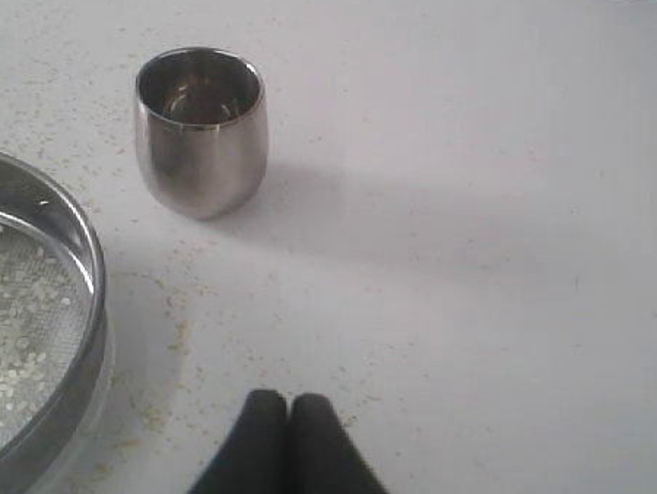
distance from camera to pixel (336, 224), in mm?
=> Maybe 418 mm.
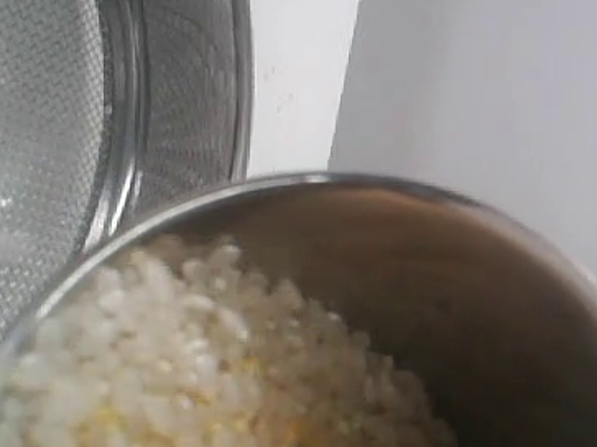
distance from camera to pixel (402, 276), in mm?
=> Maybe 103 mm.
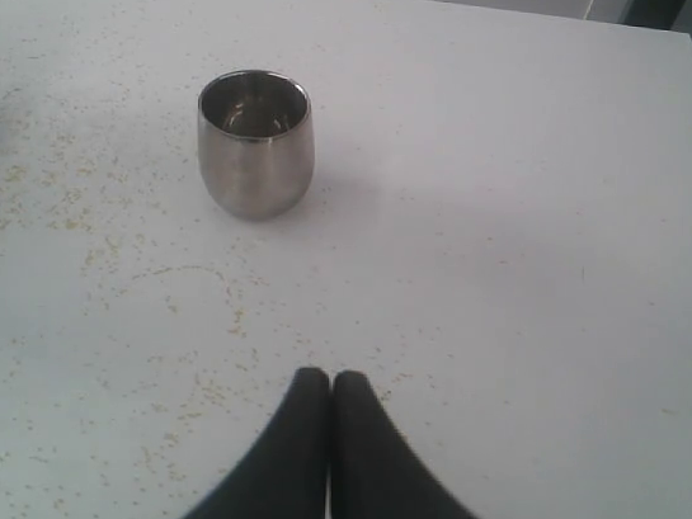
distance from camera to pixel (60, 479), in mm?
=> Maybe 301 mm.
